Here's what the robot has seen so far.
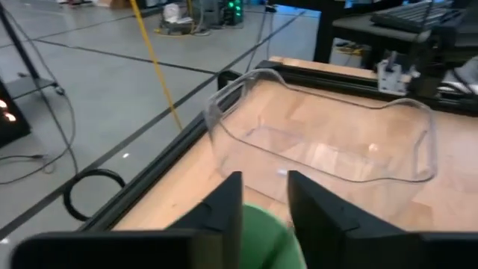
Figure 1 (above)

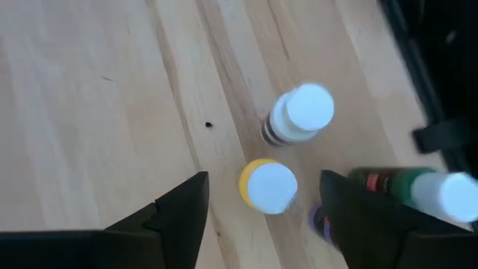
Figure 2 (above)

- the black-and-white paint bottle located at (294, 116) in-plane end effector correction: 1.8 centimeters to the right / 2.2 centimeters up
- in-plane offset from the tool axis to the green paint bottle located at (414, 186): 9.6 centimeters to the right / 2.3 centimeters down
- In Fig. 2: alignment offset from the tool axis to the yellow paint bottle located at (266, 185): 0.3 centimeters to the right / 1.1 centimeters down
